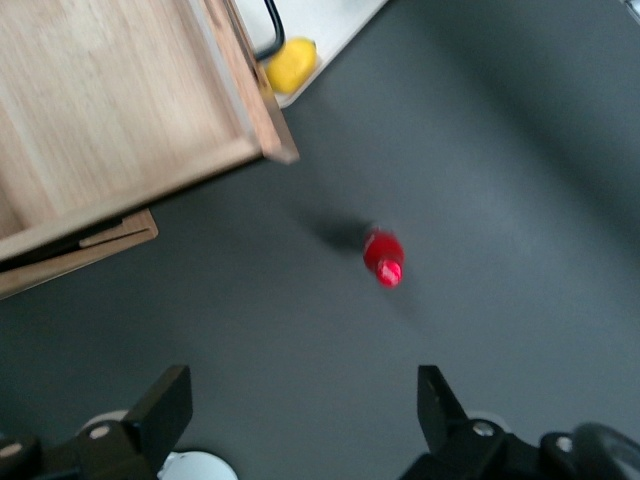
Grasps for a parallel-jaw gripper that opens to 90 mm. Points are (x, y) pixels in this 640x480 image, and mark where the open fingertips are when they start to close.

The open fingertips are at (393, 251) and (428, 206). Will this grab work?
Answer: No

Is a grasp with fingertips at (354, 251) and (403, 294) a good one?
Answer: Yes

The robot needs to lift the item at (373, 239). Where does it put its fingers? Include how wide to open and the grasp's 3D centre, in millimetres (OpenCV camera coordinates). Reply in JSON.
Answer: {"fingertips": [[361, 270], [407, 254]], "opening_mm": 56, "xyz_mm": [68, 25, 441]}

